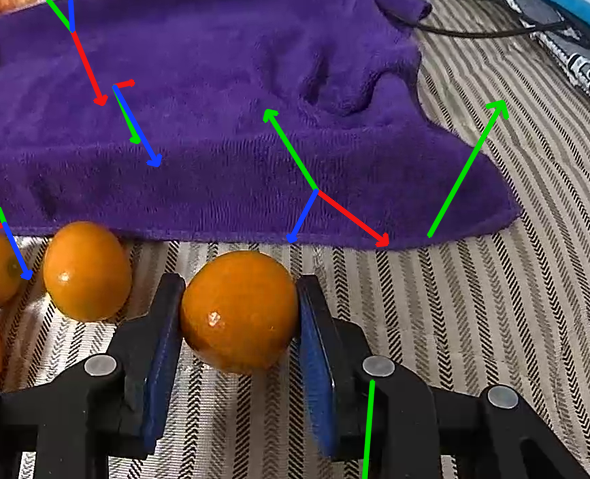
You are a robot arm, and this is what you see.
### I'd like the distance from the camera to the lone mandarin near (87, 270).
About 4.9 inches.

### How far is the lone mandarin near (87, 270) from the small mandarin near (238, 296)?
About 2.3 inches.

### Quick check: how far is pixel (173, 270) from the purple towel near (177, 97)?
About 4.2 inches.

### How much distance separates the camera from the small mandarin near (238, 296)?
About 3.9 inches.

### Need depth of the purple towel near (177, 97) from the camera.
About 8.3 inches.

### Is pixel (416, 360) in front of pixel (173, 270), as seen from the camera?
Yes.

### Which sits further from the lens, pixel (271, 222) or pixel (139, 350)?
Pixel (271, 222).

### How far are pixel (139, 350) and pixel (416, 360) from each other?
About 3.4 inches.

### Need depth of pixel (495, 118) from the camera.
About 7.5 inches.

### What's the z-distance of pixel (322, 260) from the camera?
About 6.0 inches.

